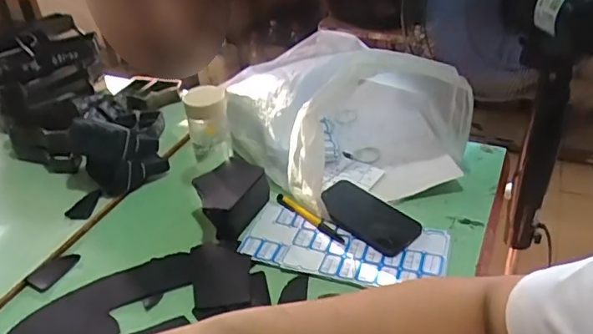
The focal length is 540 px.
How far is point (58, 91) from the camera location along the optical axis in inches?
40.73

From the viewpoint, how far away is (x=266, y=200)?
0.778 meters

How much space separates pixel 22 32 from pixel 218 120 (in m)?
0.528

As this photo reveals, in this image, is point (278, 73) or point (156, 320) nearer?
point (156, 320)

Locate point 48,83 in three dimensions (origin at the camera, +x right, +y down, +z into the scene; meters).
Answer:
(-0.468, -0.159, 1.012)

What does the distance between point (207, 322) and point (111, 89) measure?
84.3 centimetres

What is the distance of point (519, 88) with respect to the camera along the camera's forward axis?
3.138ft

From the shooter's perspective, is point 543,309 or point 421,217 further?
point 421,217

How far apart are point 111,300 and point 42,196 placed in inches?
10.42

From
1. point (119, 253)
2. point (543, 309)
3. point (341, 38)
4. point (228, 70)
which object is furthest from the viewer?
point (228, 70)

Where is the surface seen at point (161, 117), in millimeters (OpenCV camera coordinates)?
(-239, -88, 948)

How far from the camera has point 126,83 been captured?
1075 millimetres

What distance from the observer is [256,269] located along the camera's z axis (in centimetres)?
68.5

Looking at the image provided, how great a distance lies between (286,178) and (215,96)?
157mm

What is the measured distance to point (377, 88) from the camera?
2.902 feet

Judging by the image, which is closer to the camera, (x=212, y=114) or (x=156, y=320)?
(x=156, y=320)

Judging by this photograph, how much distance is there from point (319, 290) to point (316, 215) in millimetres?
120

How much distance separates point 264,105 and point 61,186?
0.345 meters

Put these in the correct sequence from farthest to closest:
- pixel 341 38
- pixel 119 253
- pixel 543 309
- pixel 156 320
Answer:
pixel 341 38
pixel 119 253
pixel 156 320
pixel 543 309

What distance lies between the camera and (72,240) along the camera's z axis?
74.6 centimetres

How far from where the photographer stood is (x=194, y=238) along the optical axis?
0.740m

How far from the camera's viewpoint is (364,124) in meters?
0.968

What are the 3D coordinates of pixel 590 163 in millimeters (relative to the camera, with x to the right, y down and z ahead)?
(1091, -14, 1983)
